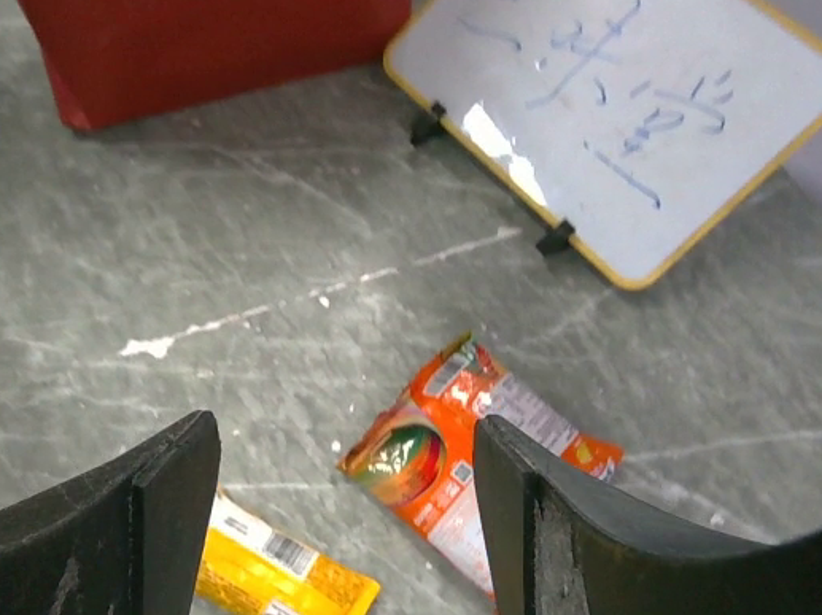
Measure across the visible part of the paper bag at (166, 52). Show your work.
Real span ≈ 27.7 cm
Opposite edges: (43, 52), (380, 52)
Span in the image = 380 - 43 = 337 px
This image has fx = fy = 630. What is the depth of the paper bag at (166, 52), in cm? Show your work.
Depth = focal length · real span / span in the image = 630 · 27.7 / 337 = 51.8 cm
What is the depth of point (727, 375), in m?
0.48
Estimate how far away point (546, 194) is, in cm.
49.4
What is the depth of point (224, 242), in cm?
48.8
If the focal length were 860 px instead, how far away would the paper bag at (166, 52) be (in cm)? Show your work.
Depth = focal length · real span / span in the image = 860 · 27.7 / 337 = 70.7 cm
